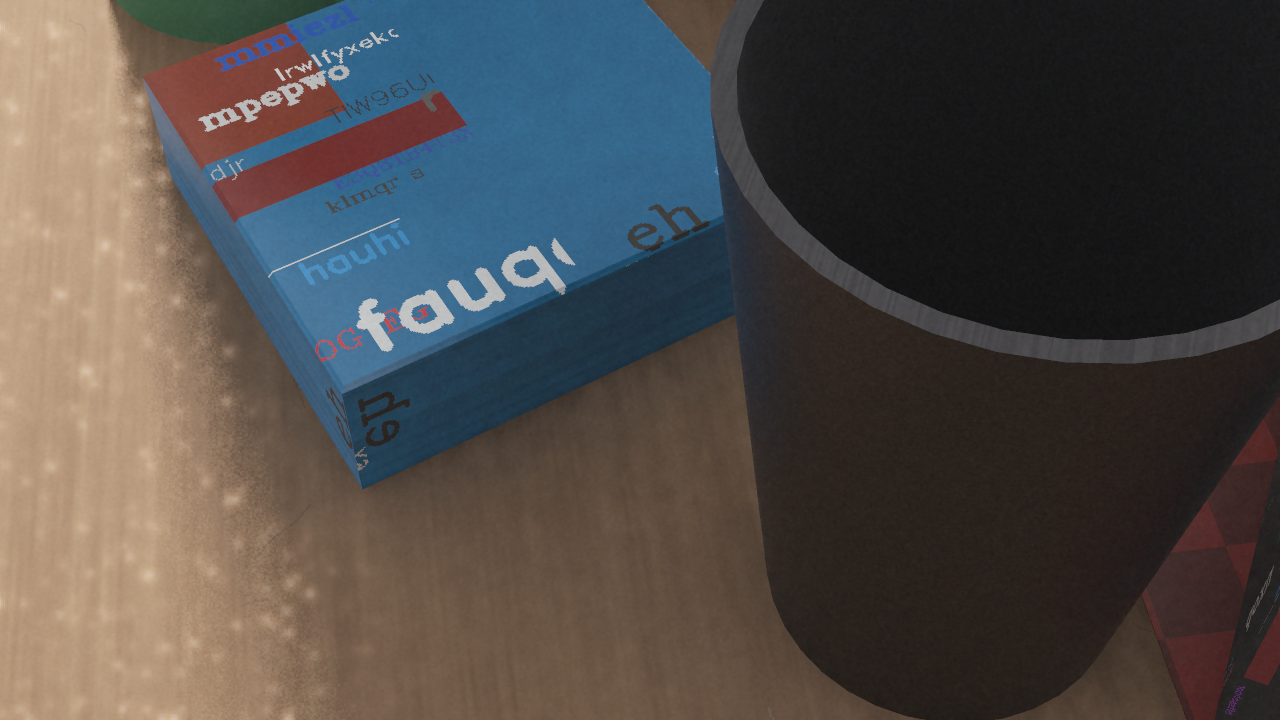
The vector from point (x=1073, y=286) to the box @ (x=454, y=205) has a length of 98 millimeters.
Along the camera's viewing axis, point (x=63, y=23) is 359 millimeters out.
Seen from the camera, the box @ (x=454, y=205) lies at a depth of 292 millimeters.
Point (x=1236, y=242) appears at a camera distance of 235 millimeters.
Along the camera's viewing axis, point (x=571, y=592) is 278 millimeters out.
The depth of point (x=69, y=662) is 270 millimeters.
The depth of point (x=342, y=531) is 285 millimeters.
The distance between the camera and point (x=1161, y=333) comes out to 254 millimeters.
